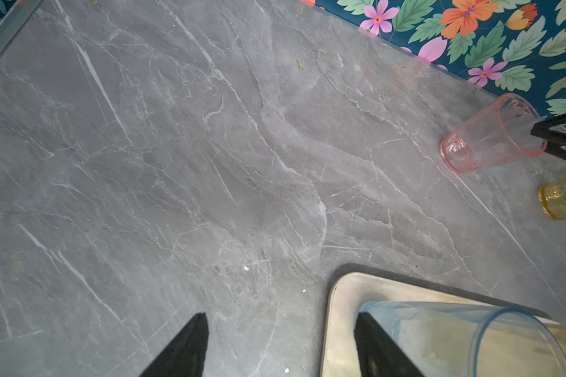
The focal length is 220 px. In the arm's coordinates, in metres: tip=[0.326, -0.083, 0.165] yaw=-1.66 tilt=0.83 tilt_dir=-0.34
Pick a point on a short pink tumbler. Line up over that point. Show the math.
Short pink tumbler: pixel (493, 140)
Where the gripper would land: (243, 299)
Offset right in the picture ≈ 0.303 m
Offset up in the picture ≈ 0.176 m
Picture right, in the arm's axes = (cos(yaw), sin(yaw)) = (cos(-1.66), sin(-1.66)) = (-0.089, -0.996)
Picture up, in the arm's axes = (-sin(yaw), cos(yaw)) = (0.996, -0.089)
Move = offset right * picture right + offset up * picture up = 0.303 * (-0.089, -0.996) + 0.176 * (0.996, -0.089) = (0.148, -0.317) m
Target = tip + move = (0.326, -0.083) + (0.148, -0.317) = (0.474, -0.400) m
Distance to move = sqrt(0.148^2 + (-0.317)^2) = 0.350 m
Already lined up (within 0.02 m)? 0.350 >= 0.02, so no
